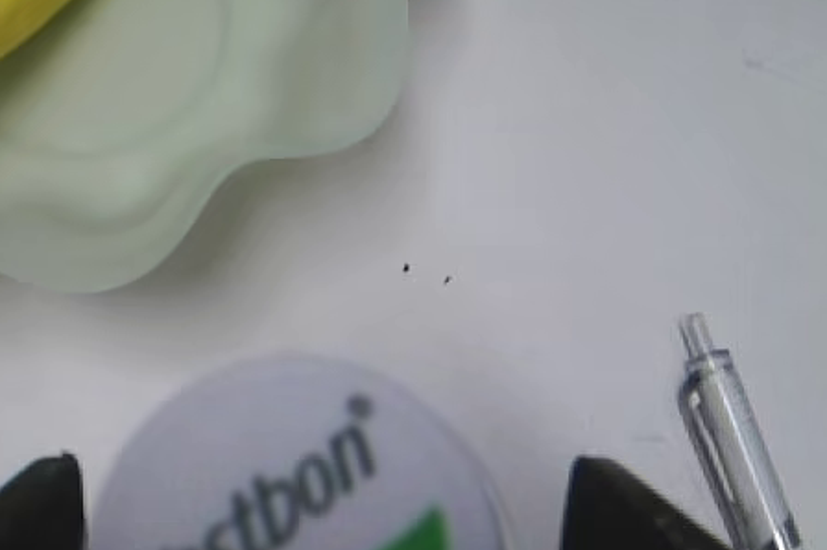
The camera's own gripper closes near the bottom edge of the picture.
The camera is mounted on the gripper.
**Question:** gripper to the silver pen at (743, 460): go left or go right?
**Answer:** Right

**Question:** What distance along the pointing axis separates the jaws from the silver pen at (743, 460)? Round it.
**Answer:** 4 inches

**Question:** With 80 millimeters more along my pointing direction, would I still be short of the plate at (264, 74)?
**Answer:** Yes

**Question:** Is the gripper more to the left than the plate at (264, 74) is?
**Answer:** No

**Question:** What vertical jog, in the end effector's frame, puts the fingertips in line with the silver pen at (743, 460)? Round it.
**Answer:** 2 inches down

